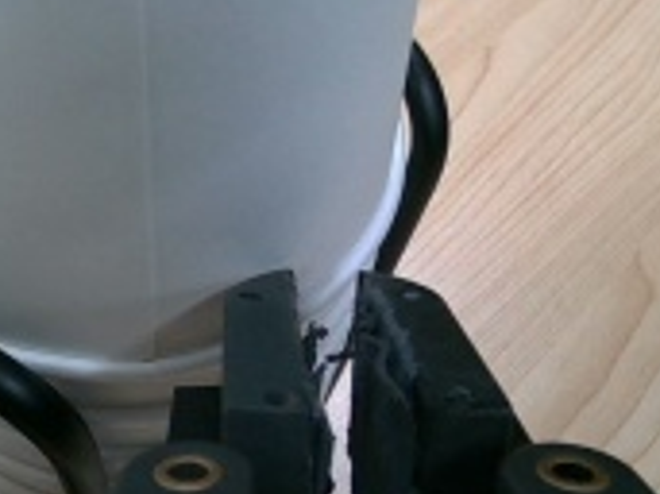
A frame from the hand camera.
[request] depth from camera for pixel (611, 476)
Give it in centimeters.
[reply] Looks like 7.0 cm.
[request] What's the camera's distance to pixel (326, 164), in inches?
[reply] Somewhere near 3.6 in.
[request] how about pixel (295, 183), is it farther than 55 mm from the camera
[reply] yes
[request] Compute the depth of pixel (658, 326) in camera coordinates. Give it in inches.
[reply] Roughly 11.2 in.
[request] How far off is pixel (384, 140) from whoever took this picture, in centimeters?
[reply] Its depth is about 10.2 cm.
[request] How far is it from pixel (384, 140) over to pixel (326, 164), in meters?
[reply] approx 0.013 m
